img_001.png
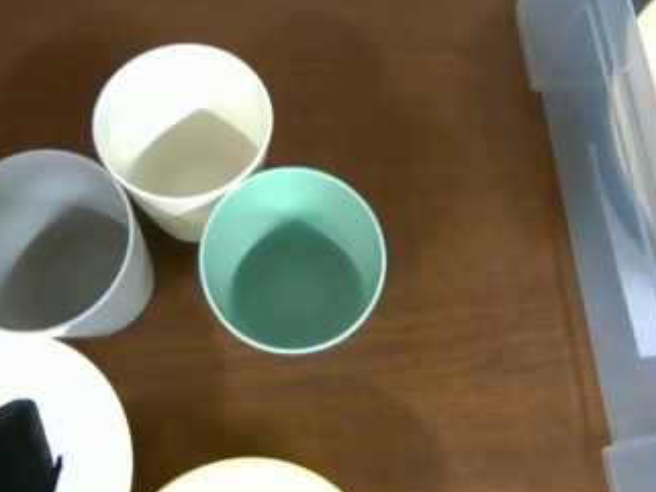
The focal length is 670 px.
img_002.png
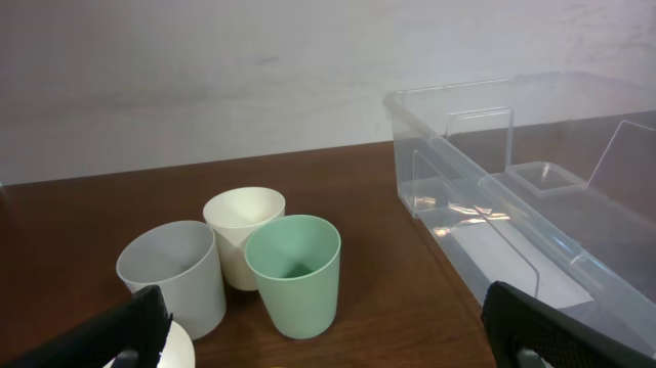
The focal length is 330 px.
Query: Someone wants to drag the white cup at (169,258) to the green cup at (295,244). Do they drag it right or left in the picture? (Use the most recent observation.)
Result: right
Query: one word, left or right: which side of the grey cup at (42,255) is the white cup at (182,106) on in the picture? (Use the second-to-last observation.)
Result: right
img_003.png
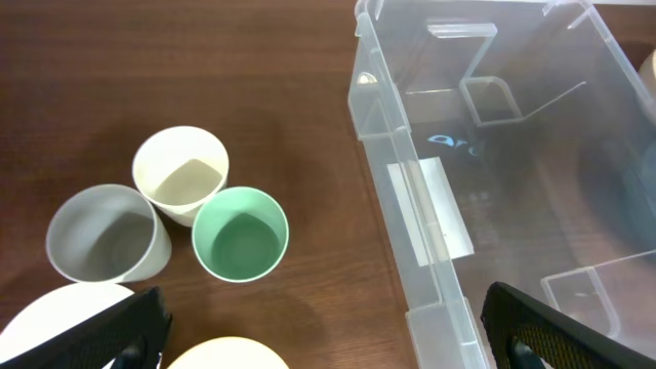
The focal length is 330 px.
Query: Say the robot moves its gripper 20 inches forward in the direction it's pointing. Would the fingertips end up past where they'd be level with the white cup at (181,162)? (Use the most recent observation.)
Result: Yes.
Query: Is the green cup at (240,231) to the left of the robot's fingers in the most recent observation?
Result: Yes.
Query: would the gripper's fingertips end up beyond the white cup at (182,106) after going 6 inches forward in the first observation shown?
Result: No.
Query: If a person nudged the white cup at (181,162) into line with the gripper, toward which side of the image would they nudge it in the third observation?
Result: right
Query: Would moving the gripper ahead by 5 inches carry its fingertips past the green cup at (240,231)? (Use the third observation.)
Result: No.
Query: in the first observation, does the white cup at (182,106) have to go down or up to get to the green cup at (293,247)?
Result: down
